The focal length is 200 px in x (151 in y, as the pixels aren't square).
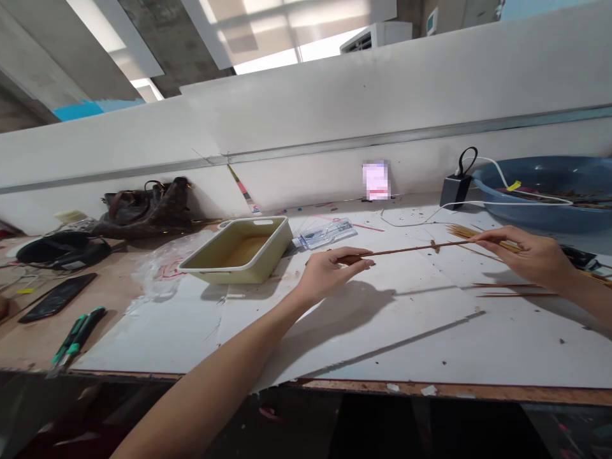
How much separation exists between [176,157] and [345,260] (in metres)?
0.76

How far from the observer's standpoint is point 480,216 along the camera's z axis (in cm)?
51.1

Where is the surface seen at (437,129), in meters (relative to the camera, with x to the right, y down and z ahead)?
(0.364, -0.370, 0.495)

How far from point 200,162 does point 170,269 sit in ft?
1.54

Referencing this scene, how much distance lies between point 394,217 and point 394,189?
0.20 m

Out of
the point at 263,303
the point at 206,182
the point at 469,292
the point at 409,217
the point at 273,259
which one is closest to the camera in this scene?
the point at 469,292

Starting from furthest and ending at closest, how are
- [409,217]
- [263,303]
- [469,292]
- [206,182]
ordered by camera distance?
[206,182], [409,217], [263,303], [469,292]

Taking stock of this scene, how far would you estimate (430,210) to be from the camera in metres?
0.60

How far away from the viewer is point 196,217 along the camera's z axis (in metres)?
1.04

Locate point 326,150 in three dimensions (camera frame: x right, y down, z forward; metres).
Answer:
(0.068, -0.338, 0.629)

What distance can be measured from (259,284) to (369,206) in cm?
49.9

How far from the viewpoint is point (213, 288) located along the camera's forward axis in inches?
21.11

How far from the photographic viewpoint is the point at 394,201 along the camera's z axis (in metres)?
0.69

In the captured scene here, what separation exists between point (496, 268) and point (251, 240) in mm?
664

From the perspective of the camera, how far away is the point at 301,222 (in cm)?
72.6

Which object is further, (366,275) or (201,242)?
(201,242)

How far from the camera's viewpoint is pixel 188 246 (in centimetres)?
61.8

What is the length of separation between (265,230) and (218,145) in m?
0.39

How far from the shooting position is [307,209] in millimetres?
813

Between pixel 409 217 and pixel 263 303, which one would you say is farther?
pixel 409 217

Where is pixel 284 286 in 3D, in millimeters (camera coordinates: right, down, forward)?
(-46, 171, 461)

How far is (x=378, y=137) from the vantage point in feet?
1.80

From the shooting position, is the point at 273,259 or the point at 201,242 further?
the point at 201,242
